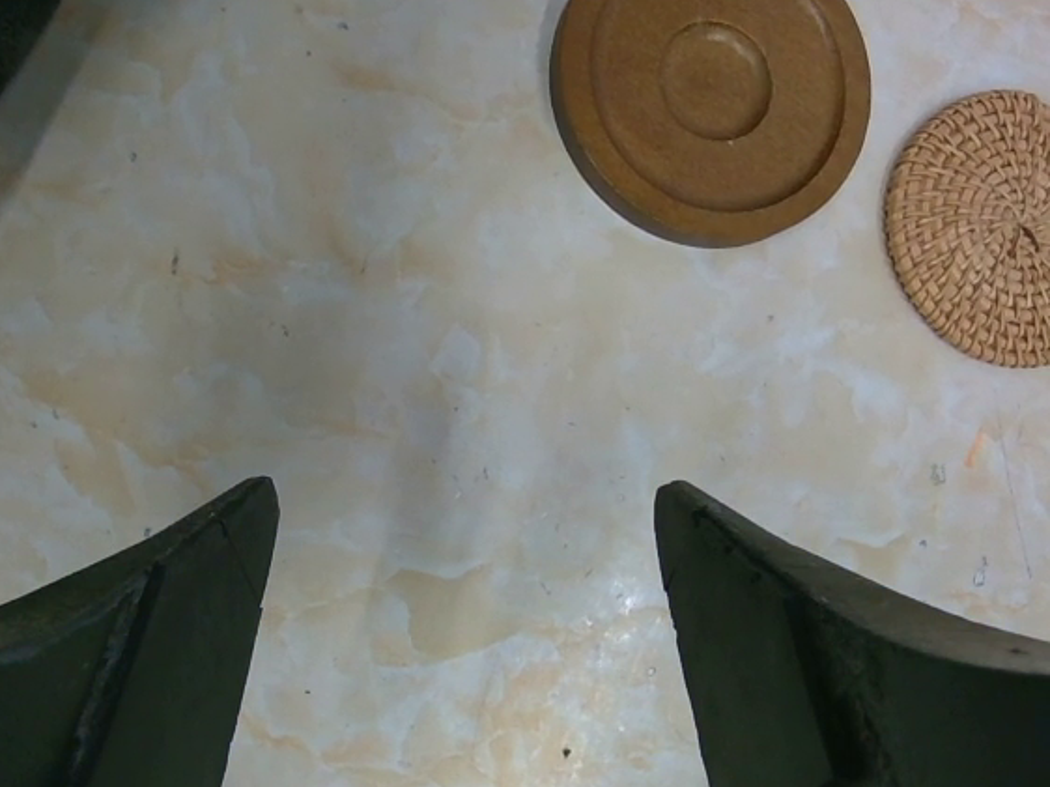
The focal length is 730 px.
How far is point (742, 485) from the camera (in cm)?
24.1
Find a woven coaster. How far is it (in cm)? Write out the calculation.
Position in the image: (968, 189)
Opposite edges: (967, 98), (967, 354)
Apparent span = 354 − 98 = 256 px
Actual span ≈ 9.2 cm
Distance = focal length × actual span ÷ apparent span = 730 × 9.2 ÷ 256 = 26.2 cm
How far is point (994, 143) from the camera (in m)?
0.257
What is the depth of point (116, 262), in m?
0.214
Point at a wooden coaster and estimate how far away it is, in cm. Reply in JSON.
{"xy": [710, 77], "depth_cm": 24.1}
